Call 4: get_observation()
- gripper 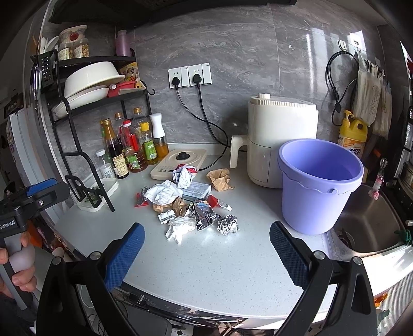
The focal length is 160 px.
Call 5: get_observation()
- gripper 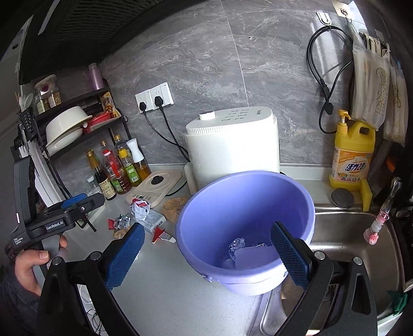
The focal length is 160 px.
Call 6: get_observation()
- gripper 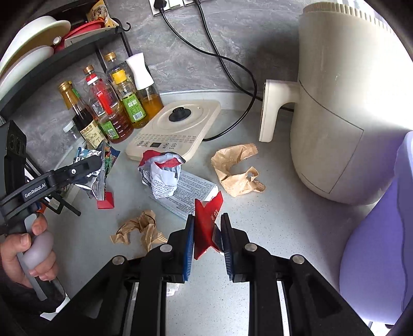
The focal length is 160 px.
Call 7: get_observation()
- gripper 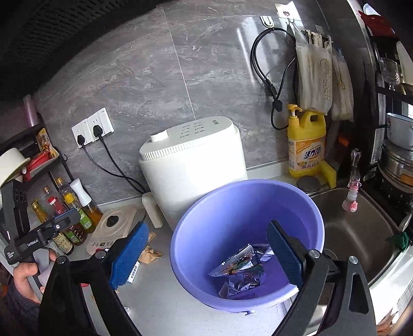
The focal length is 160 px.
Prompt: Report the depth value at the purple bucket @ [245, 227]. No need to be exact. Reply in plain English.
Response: Around 287 mm.

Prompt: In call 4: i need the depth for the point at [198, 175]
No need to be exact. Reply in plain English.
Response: Depth: 561 mm.

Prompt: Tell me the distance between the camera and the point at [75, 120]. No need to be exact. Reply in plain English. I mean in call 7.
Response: Close to 392 mm.

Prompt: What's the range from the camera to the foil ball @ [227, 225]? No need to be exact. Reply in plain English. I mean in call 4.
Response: 320 mm, roughly.

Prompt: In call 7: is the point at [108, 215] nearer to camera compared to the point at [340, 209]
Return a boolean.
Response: False

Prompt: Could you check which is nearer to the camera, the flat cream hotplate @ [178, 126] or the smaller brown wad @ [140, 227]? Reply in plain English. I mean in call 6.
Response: I'd say the smaller brown wad.

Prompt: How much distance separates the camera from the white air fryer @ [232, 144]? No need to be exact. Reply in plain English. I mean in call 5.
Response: It's 275 mm away.

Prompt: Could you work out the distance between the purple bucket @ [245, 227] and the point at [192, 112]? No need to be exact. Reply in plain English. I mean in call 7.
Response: About 337 mm apart.

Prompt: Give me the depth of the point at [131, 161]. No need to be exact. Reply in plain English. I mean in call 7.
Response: About 492 mm.

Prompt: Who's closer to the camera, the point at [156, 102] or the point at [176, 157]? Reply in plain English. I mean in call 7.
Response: The point at [176, 157], I think.

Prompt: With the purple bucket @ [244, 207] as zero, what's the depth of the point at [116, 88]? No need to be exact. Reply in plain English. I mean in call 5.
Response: Just about 260 mm.

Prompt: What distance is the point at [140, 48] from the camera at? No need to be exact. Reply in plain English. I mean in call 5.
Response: The point at [140, 48] sits about 424 mm away.

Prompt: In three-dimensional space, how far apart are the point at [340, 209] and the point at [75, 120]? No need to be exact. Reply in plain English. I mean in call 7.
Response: The distance is about 914 mm.

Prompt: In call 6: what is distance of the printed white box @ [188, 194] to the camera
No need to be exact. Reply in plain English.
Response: The printed white box @ [188, 194] sits about 225 mm away.

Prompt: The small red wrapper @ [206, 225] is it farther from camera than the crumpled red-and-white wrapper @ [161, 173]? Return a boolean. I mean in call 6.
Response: False

